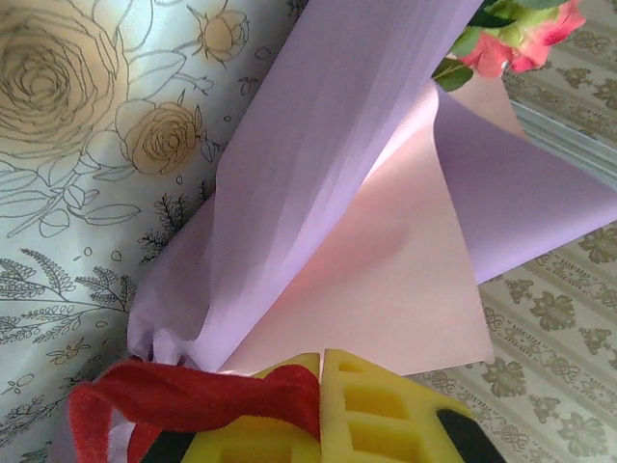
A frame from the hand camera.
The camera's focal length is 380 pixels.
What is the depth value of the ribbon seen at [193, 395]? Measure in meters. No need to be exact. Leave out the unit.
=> 0.07
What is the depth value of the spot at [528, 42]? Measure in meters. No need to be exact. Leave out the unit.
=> 0.24
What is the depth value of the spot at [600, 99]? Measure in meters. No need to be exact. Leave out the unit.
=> 0.54
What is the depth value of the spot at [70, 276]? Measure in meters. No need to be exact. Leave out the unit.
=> 0.13
